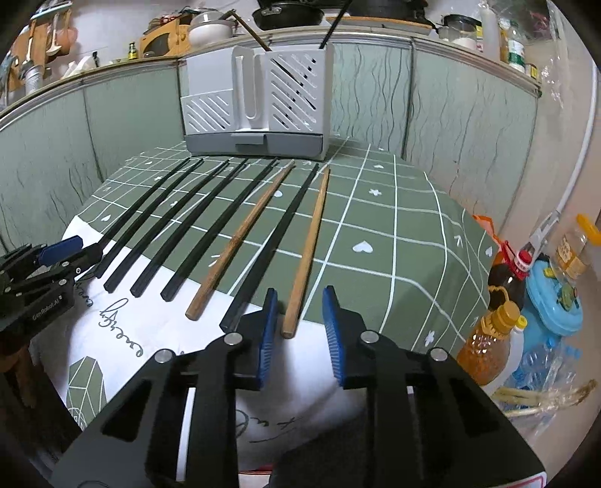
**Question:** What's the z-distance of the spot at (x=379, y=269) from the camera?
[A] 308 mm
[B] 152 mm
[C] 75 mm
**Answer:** B

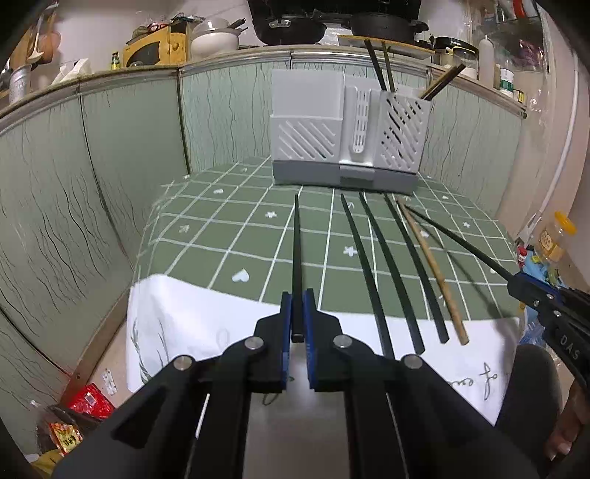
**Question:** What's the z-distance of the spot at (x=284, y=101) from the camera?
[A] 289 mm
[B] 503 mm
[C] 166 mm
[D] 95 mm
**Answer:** A

